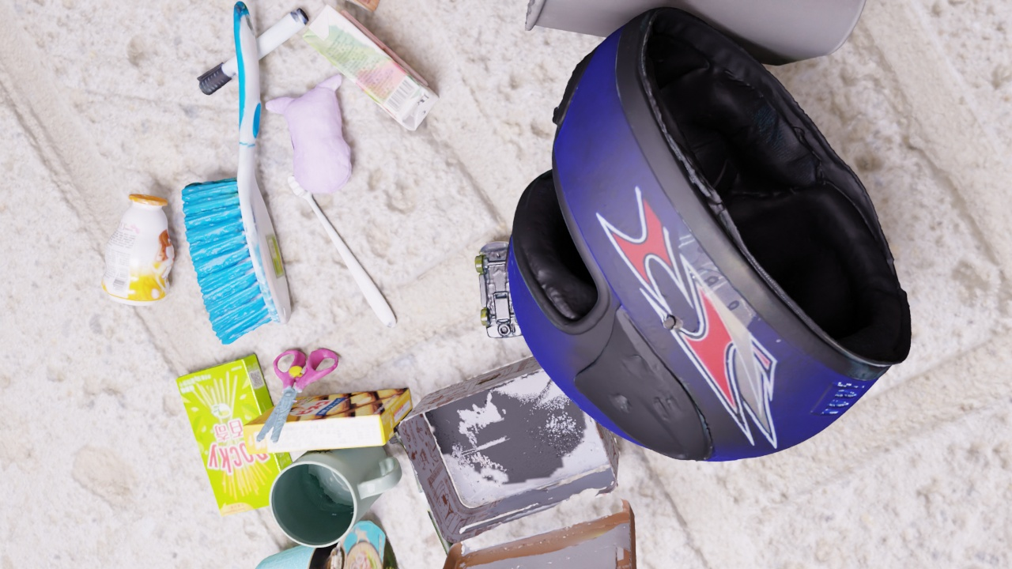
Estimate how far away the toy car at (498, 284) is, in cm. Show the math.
Edge pixels: (489, 242), (503, 338)
Real size across the line of sight ≈ 9.0 cm
Size in pixels = √((503 − 489)² + (338 − 242)²) = 97 px
Focal length ≈ 730 px
Depth = focal length × real size / size in pixels = 730 × 9.0 / 97 = 67.7 cm
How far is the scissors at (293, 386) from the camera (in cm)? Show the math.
Edge pixels: (329, 349), (256, 441)
Real size across the line of sight ≈ 11.1 cm
Size in pixels = √((329 − 256)² + (441 − 349)²) = 117 px
Depth = focal length × real size / size in pixels = 730 × 11.1 / 117 = 69.3 cm
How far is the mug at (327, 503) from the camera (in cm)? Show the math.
Edge pixels: (382, 446), (290, 538)
Real size across the line of sight ≈ 12.5 cm
Size in pixels = √((382 − 290)² + (538 − 446)²) = 130 px
Depth = focal length × real size / size in pixels = 730 × 12.5 / 130 = 70.2 cm
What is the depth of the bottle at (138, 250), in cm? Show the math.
Edge pixels: (147, 194), (131, 304)
Real size across the line of sight ≈ 11.2 cm
Size in pixels = √((147 − 131)² + (304 − 194)²) = 111 px
Depth = focal length × real size / size in pixels = 730 × 11.2 / 111 = 73.7 cm
